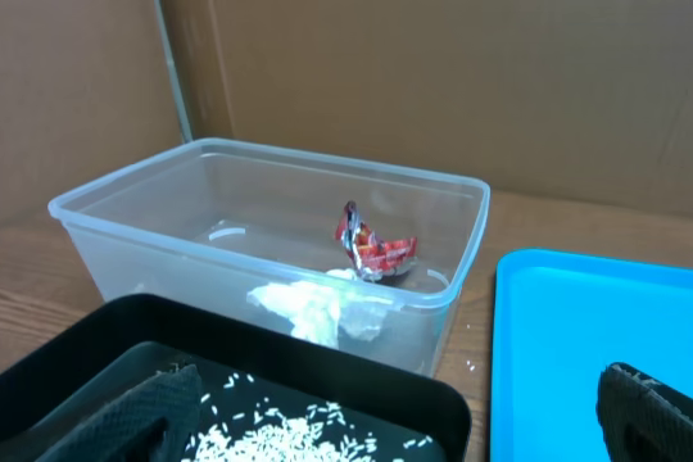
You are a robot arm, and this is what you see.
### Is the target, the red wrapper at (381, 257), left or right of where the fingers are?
left

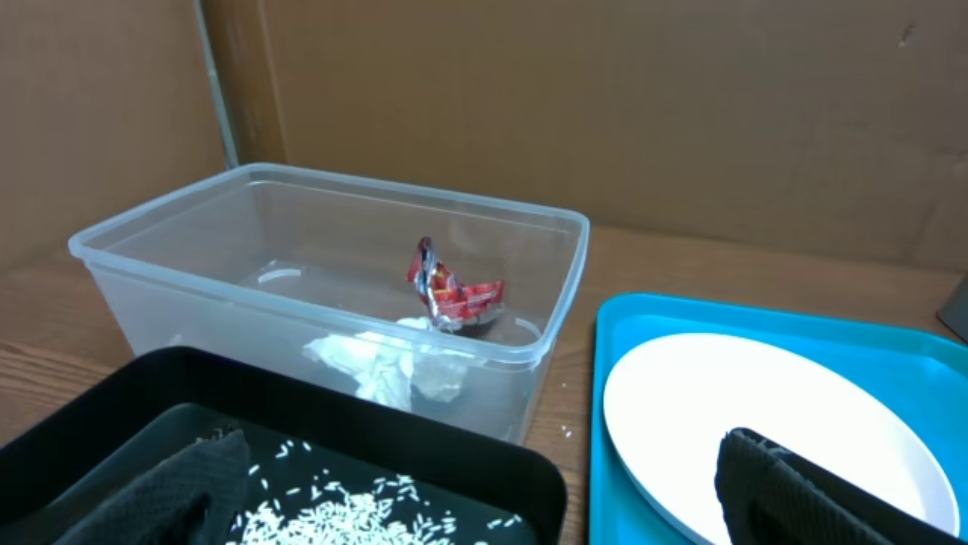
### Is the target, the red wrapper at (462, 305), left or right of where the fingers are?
left

